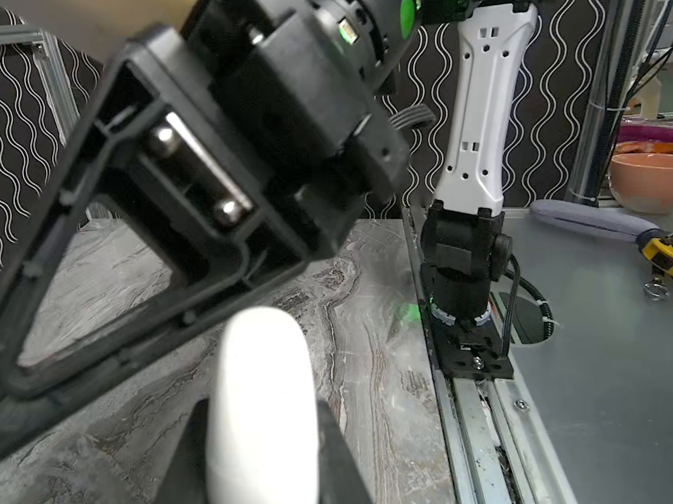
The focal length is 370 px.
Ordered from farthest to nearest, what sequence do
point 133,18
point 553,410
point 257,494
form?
point 553,410 → point 133,18 → point 257,494

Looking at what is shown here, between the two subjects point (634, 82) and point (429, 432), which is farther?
point (634, 82)

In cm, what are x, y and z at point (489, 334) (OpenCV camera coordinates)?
(17.2, 8.7, 49.4)

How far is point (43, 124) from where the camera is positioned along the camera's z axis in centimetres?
68.7

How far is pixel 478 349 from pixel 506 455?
10.7 cm

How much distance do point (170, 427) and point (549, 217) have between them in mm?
674

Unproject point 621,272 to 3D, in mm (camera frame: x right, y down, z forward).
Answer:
(386, 21, 611)

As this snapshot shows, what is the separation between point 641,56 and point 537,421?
0.522 meters

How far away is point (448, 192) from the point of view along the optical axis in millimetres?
432

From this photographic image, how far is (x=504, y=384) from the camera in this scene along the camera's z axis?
452 millimetres

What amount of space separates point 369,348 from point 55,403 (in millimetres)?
437

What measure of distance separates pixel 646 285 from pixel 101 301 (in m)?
0.781

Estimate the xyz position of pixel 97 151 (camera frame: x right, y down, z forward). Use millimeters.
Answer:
(-52, -20, 71)

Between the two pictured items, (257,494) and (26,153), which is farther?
(26,153)

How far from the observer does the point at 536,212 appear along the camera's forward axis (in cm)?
74.0

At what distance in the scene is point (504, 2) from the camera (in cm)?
34.3

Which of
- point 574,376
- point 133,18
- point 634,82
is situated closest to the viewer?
point 133,18

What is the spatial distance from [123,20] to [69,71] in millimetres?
864

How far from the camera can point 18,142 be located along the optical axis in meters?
0.634

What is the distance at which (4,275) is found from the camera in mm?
64

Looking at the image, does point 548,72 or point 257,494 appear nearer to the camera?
point 257,494

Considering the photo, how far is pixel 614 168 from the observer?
730mm

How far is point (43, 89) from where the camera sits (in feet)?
2.245
